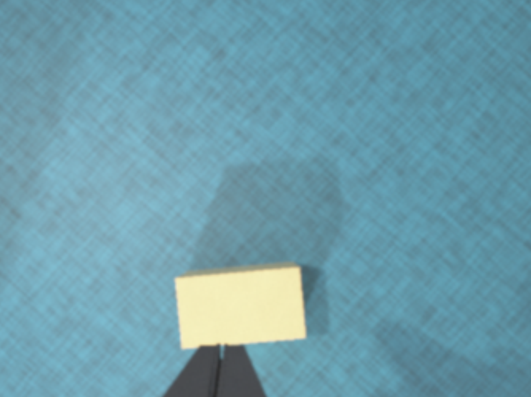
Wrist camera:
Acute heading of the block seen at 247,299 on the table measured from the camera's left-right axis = 5 deg
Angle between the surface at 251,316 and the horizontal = 0 deg
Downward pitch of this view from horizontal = 86 deg
